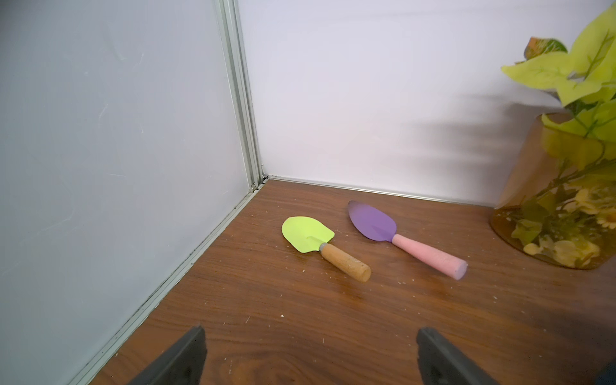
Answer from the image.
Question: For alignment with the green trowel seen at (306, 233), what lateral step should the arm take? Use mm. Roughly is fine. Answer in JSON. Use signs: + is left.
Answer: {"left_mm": 4}

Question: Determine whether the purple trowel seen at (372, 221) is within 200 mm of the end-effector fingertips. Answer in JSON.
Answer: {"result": false}

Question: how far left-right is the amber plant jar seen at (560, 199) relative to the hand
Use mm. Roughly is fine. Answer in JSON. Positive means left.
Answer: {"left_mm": -341}

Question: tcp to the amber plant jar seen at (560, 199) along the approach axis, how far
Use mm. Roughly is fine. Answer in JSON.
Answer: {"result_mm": 205}

